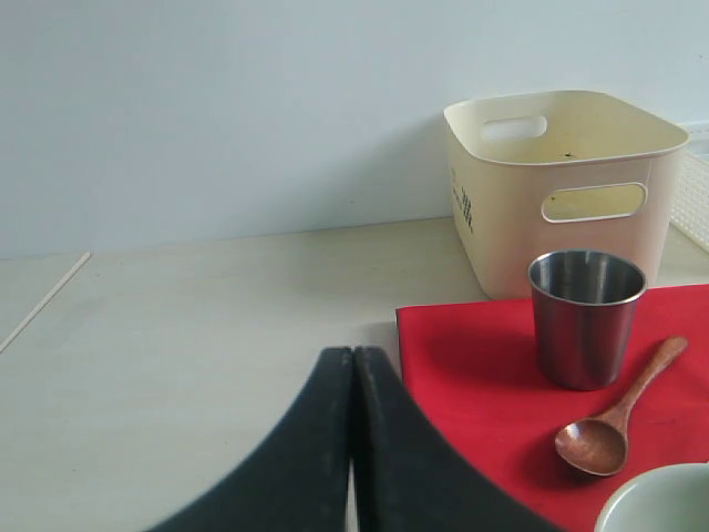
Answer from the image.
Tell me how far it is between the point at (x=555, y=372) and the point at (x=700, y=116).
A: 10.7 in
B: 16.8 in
B
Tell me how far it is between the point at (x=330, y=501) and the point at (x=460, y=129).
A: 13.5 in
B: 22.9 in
B
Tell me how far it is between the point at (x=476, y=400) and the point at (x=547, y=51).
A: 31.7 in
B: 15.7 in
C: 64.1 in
B
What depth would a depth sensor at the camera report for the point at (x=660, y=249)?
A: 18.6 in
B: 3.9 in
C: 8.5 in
A
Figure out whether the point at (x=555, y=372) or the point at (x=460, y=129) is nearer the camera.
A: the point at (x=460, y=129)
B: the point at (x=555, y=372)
B
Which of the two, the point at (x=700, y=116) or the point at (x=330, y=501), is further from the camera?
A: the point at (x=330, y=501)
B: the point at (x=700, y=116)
B
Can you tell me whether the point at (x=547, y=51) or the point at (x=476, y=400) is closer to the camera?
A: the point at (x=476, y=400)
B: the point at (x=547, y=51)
A
